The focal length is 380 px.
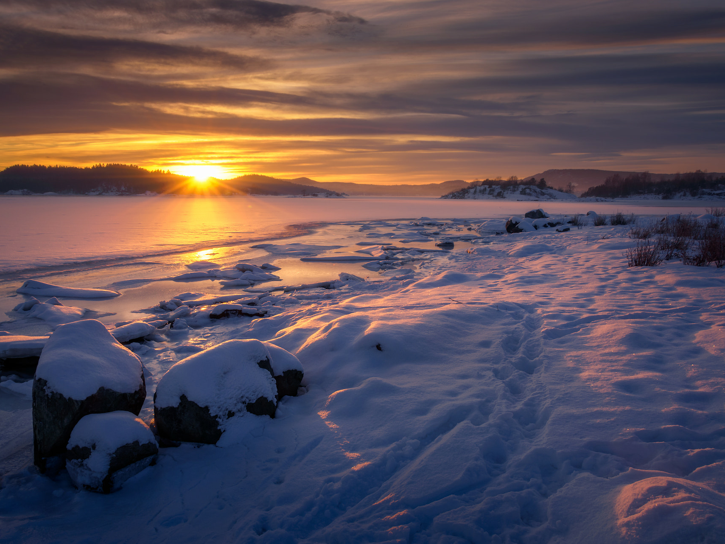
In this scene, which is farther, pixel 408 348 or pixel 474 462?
pixel 408 348

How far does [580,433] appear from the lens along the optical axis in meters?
2.91

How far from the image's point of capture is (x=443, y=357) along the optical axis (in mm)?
4454

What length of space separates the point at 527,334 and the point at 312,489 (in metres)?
3.45

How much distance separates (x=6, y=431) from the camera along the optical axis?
3635 millimetres

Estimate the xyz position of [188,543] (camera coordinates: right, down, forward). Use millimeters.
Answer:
(-1111, 1732, 2432)

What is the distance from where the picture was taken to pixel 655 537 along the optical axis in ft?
6.43

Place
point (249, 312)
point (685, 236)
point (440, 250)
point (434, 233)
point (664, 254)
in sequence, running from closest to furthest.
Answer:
point (249, 312) → point (664, 254) → point (685, 236) → point (440, 250) → point (434, 233)

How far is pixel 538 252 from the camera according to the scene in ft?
40.5

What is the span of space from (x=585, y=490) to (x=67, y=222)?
29.5 metres

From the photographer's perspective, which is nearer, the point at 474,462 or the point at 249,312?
the point at 474,462

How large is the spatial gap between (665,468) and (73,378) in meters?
4.47

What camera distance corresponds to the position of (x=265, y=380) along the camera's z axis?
12.1 ft

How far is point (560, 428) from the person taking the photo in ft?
9.78

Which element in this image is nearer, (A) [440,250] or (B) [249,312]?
(B) [249,312]

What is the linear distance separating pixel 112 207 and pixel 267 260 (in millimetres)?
40810

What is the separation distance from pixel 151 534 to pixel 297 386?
1.80 meters

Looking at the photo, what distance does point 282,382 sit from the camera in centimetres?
396

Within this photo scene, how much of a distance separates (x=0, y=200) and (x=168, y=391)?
79.6m

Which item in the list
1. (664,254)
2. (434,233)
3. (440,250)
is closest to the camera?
(664,254)

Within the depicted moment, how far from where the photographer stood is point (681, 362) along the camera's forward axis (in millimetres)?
3745

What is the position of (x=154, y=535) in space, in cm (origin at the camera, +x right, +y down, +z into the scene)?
(-136, 173, 251)

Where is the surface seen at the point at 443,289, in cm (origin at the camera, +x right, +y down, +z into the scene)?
(171, 37, 805)
